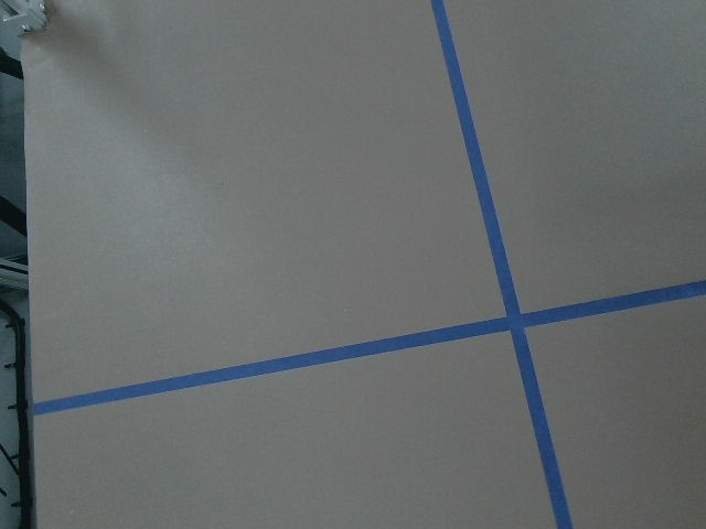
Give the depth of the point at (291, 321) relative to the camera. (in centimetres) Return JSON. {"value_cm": 40}
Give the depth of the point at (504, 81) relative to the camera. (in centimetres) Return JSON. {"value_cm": 41}
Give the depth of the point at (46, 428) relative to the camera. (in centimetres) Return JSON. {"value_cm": 42}
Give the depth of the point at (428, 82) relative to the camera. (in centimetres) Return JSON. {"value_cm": 42}
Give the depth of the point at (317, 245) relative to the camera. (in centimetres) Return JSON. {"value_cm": 41}
